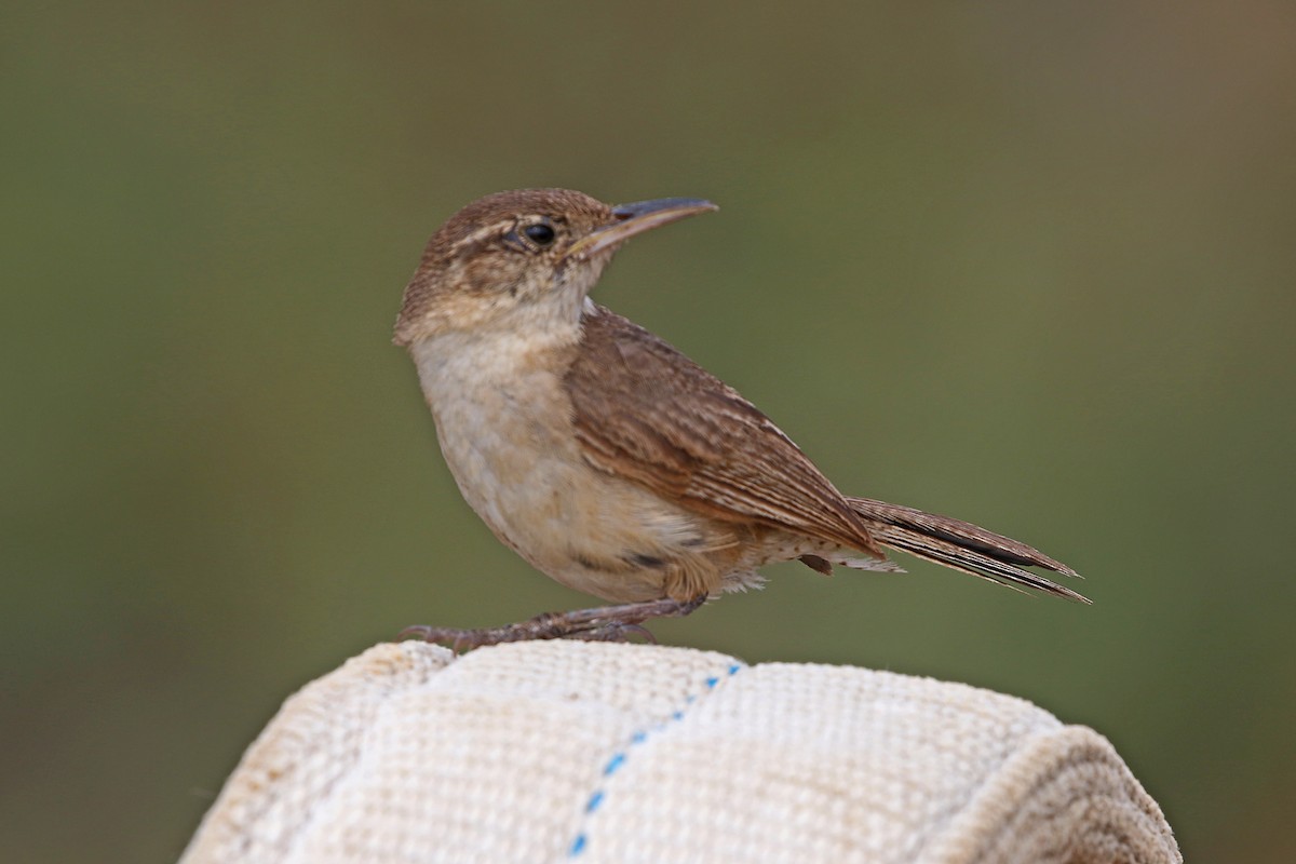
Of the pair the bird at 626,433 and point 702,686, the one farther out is the bird at 626,433.
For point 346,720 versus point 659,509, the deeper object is point 659,509.
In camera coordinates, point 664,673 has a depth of 0.223 m.
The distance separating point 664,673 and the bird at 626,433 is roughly 0.059 m.
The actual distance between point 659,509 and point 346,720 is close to 0.071 m.
